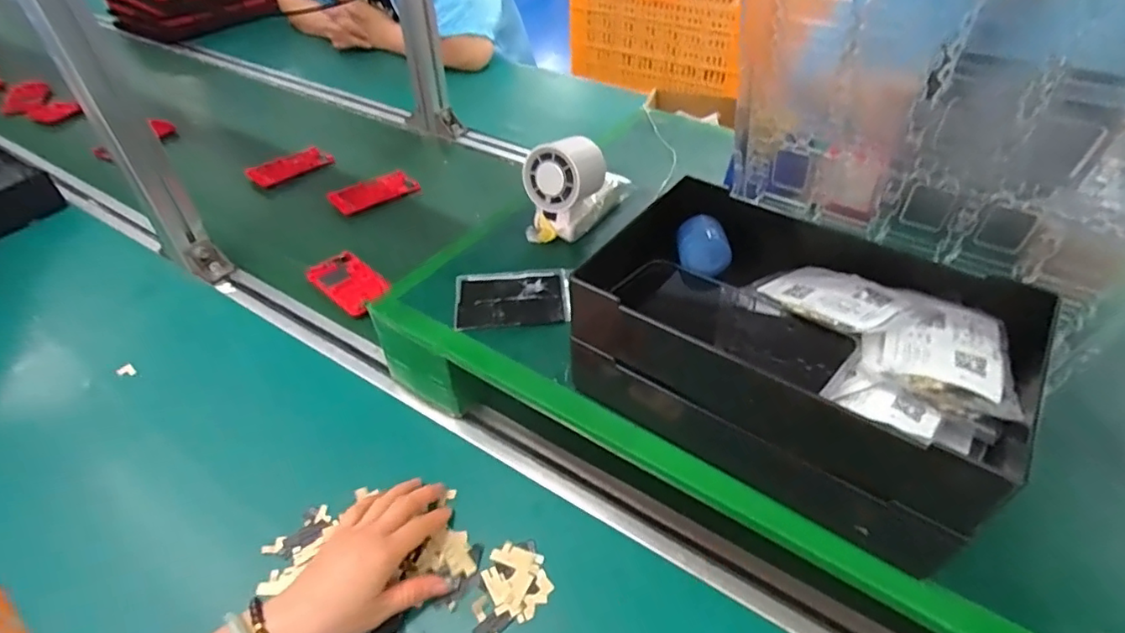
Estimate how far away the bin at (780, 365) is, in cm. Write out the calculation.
Edge pixels: (571, 302), (1032, 449)
Physical span ≈ 32.9 cm
Span in the image = sqrt((1032 - 571)^2 + (449 - 302)^2) = 484 px
Focal length ≈ 580 px
Distance = focal length * physical span / span in the image = 580 * 32.9 / 484 = 39.4 cm
